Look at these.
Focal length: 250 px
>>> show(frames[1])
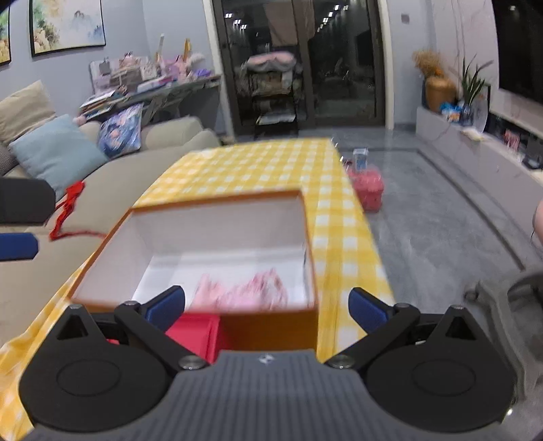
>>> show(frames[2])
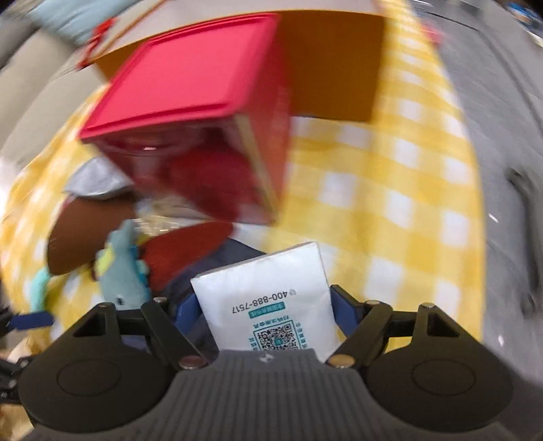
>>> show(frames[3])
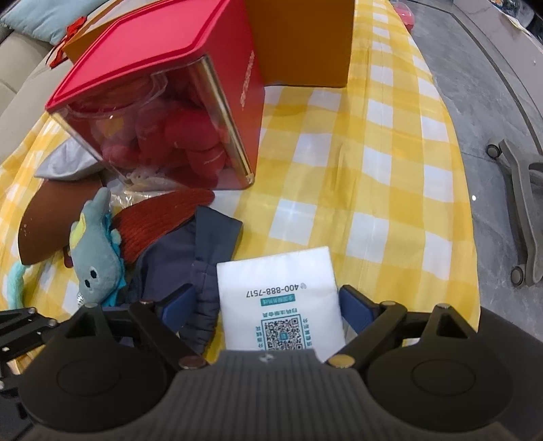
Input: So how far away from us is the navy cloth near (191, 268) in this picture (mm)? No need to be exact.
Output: 166 millimetres, roughly.
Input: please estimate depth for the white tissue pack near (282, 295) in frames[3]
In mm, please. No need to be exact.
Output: Looks like 132 millimetres.
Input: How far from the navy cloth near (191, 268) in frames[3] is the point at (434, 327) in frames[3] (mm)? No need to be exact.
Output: About 147 millimetres.
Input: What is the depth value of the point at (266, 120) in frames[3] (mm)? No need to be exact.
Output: 209 millimetres, roughly.
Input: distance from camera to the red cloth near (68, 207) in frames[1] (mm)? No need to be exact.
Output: It's 687 millimetres away.
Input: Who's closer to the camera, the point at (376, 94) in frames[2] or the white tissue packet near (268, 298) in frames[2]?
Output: The white tissue packet near (268, 298) in frames[2] is in front.
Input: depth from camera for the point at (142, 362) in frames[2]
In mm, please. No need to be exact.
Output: The camera is 50 millimetres from the point at (142, 362) in frames[2].
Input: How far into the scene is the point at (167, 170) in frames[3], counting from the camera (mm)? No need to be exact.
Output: About 175 millimetres from the camera.
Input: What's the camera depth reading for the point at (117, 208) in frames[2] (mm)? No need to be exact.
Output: Depth: 209 millimetres.
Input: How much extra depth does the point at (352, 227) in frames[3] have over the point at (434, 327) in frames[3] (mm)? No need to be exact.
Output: Roughly 99 millimetres.
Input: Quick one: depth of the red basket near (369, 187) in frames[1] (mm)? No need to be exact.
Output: Roughly 1092 millimetres.
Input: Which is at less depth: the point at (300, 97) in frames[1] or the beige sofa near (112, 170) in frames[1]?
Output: That would be the beige sofa near (112, 170) in frames[1].
